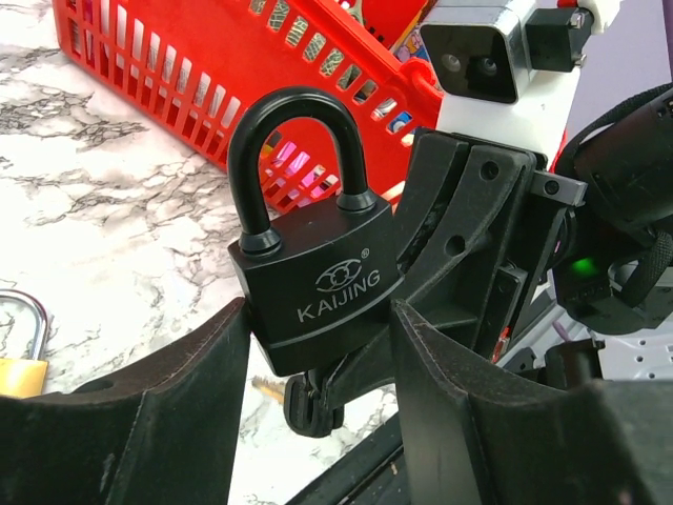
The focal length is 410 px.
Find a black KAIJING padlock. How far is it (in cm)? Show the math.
Position in the image: (319, 274)
Edge pixels: (229, 250), (386, 201)
Size in the image = √((386 − 229)² + (250 − 201)²) = 164 px
Physical size ≈ 5.2 cm
Distance from the camera = focal length × physical size ÷ size in the image = 410 × 5.2 ÷ 164 = 13.0 cm
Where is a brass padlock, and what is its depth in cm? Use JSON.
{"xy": [22, 376], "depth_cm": 27.2}
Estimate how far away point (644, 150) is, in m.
0.19
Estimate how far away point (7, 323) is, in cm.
29.1
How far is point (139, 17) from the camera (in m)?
0.32
